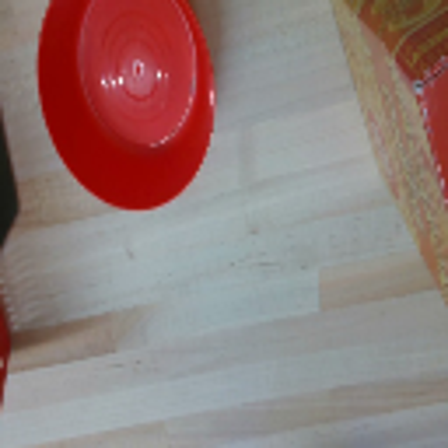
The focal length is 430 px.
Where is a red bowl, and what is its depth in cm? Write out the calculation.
Position in the image: (127, 92)
Edge pixels: (43, 105), (211, 105)
Size in pixels = 211 − 43 = 168 px
True size ≈ 12.5 cm
Depth = focal length × true size ÷ size in pixels = 430 × 12.5 ÷ 168 = 32.0 cm
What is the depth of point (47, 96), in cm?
32.1
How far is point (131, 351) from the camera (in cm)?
42.9
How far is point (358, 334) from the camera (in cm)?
42.1
